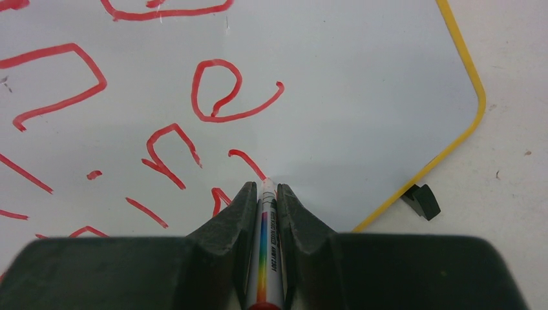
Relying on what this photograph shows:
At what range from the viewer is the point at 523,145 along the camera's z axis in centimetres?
22.5

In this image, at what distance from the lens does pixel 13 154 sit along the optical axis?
0.146 m

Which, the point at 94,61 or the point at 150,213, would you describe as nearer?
the point at 94,61

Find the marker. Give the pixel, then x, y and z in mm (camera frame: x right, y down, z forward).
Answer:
(267, 245), at (-2, 31, 95)

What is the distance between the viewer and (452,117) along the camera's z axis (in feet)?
0.654

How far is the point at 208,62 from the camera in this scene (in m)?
0.152

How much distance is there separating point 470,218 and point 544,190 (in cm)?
5.8

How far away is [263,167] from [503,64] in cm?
22.4

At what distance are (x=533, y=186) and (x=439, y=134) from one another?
97 millimetres

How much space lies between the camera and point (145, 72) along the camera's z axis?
0.146 meters

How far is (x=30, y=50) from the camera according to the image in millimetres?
132

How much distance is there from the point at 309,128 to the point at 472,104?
0.125 metres

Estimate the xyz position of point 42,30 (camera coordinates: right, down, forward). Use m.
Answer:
(-0.107, -0.058, 0.130)

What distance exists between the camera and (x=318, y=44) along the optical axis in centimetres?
16.1

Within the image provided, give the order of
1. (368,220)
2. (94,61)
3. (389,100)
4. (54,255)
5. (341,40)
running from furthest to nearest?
(368,220) > (389,100) > (341,40) > (94,61) > (54,255)

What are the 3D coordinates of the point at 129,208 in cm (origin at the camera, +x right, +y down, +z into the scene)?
(-8.7, 3.3, 17.1)

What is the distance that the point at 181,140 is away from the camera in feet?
0.535

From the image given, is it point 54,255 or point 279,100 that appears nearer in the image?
point 54,255
